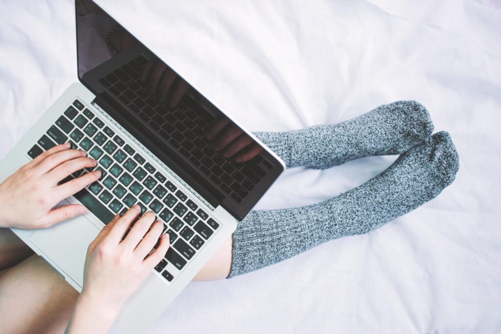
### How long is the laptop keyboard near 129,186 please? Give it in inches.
11

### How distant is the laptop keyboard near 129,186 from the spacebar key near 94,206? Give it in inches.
2

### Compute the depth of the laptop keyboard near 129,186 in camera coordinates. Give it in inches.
26

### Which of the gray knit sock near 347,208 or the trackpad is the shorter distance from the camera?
trackpad

